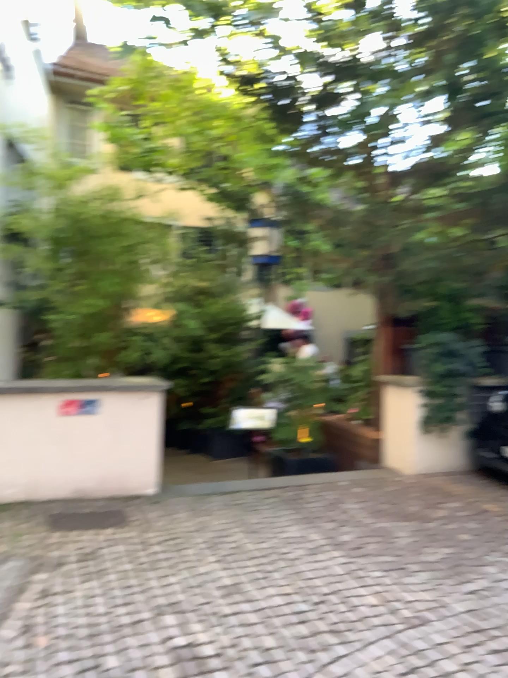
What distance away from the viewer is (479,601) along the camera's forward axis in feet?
10.3

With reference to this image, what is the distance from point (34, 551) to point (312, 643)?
173 centimetres

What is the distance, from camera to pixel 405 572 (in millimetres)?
3436

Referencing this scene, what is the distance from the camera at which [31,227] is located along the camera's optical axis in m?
4.70

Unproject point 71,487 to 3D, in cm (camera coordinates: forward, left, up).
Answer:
(441, 140, -120)

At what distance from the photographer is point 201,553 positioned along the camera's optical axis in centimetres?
349

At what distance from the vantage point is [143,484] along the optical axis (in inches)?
181

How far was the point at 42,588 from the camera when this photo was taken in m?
2.92

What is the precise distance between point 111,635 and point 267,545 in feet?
4.45

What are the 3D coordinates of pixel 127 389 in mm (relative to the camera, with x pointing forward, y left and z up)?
(4566, 1008, -462)

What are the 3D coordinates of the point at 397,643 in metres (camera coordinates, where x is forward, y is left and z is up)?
(2.66, -0.67, -1.46)

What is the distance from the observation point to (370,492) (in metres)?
4.90

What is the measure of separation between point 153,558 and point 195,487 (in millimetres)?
1400

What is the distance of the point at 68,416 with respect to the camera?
4.37 meters

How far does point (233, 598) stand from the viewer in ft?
9.72
